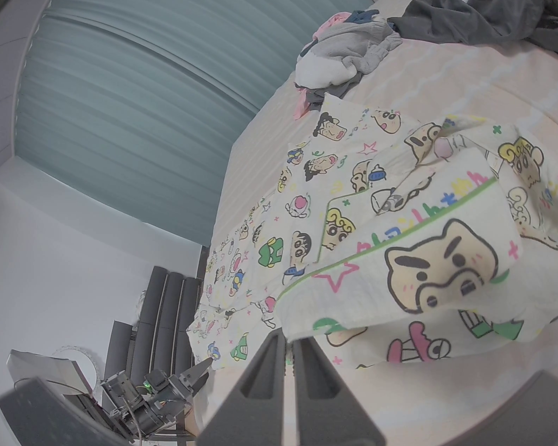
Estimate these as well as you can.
In this photo, does the spot at (x=289, y=125) lie less than 80 cm from the point the shot was taken from?
Yes.
Say how much deeper the spot at (x=141, y=360) sits than the spot at (x=295, y=109). In centimetres, please. Round it.
54 cm.
I'd like to know how much farther the spot at (x=209, y=219) is than the spot at (x=415, y=357) from where the camera is. In centimetres, please. Round it.
197 cm.
In this picture, how far from the camera is the spot at (x=201, y=352)? In centimetres, please. Round it.
31 cm.
How much distance lies between the spot at (x=201, y=352) and the spot at (x=209, y=219), point to point? In centimetres, please. Round it.
189 cm.
distance from camera to the spot at (x=348, y=172)? In centimetres, please. Round it.
22 cm.
